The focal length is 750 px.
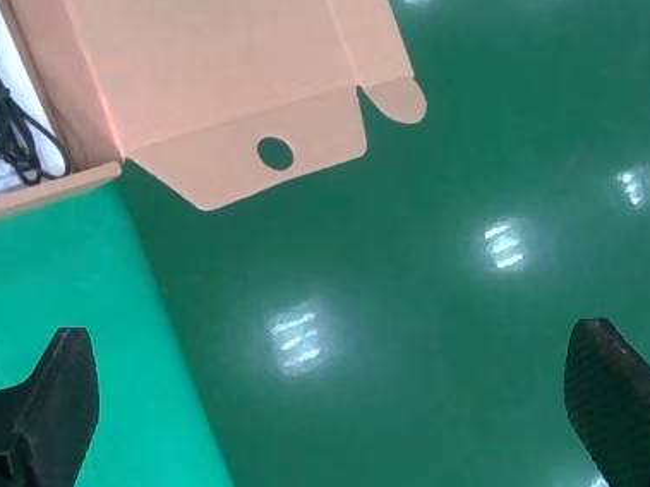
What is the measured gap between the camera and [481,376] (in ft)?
2.05

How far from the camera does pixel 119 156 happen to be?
0.41 meters

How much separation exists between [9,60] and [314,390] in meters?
0.28

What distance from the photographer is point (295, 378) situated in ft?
1.66

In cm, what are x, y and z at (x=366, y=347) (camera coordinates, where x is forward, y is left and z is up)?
(55.1, -3.0, -7.7)

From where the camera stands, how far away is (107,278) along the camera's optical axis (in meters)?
0.44

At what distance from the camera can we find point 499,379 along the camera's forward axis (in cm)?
63.7

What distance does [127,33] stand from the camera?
0.42 meters

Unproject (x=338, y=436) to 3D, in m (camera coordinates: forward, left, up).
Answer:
(0.521, -0.009, -0.137)

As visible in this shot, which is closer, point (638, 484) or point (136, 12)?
point (638, 484)

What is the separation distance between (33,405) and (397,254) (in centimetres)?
48.1

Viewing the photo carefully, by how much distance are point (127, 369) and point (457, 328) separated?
28.8 cm

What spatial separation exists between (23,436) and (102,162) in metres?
0.33

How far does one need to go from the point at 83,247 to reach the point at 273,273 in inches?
5.25

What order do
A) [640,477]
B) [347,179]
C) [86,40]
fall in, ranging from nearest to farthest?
[640,477] < [86,40] < [347,179]

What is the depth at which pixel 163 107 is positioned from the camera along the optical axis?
43.0 cm

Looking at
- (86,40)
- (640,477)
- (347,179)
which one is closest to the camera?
(640,477)

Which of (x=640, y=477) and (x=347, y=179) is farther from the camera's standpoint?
(x=347, y=179)

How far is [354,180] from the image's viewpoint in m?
0.57

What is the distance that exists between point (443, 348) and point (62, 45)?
359 millimetres

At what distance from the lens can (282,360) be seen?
503 millimetres

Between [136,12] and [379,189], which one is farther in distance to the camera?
[379,189]

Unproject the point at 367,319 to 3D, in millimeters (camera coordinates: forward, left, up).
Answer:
(557, -31, -57)
